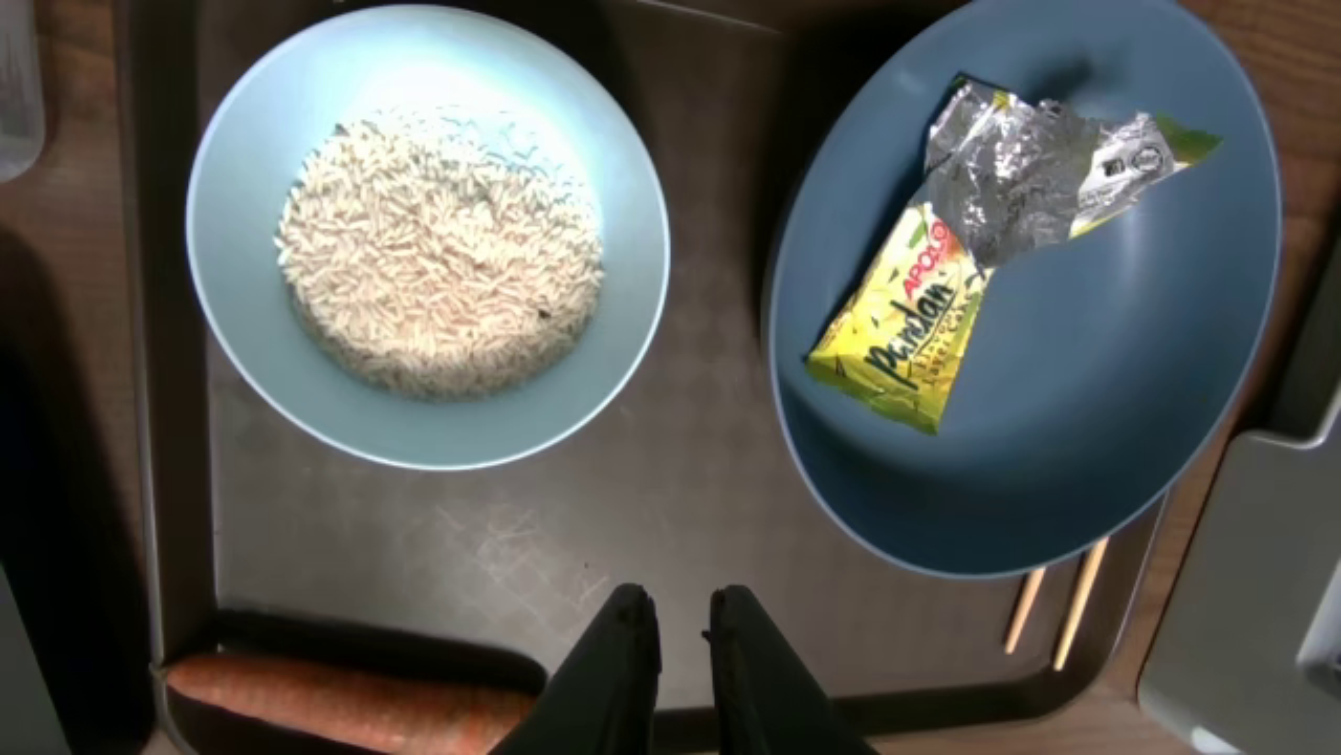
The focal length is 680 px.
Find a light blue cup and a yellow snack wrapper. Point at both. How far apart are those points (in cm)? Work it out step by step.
Light blue cup: pixel (392, 55), depth ≈ 18.2 cm
Yellow snack wrapper: pixel (887, 355), depth ≈ 25.9 cm
Offset in the image plane ≈ 17.5 cm
Depth offset = 25.9 - 18.2 = 7.7 cm
Distance = √(offset in the image plane² + depth offset²) = √(17.5² + 7.7²) = 19.1 cm
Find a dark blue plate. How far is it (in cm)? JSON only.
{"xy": [1124, 315], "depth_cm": 27.9}
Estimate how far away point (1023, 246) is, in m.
0.235
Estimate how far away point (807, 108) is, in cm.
24.0
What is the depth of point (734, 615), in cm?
8.1
